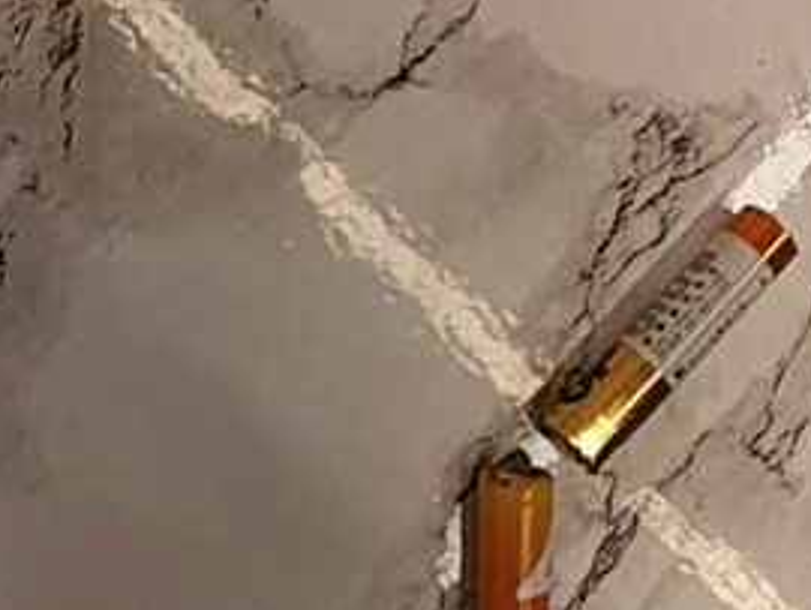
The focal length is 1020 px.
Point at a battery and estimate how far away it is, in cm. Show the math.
Position in the image: (611, 389)
Endpoints: (557, 441), (770, 217)
Apparent size = √((770 - 557)² + (441 - 217)²) = 309 px
True size ≈ 4.3 cm
Distance = focal length × true size / apparent size = 1020 × 4.3 / 309 = 14.2 cm
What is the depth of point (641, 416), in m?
0.133
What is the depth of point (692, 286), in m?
0.135
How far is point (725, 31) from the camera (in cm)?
14.1
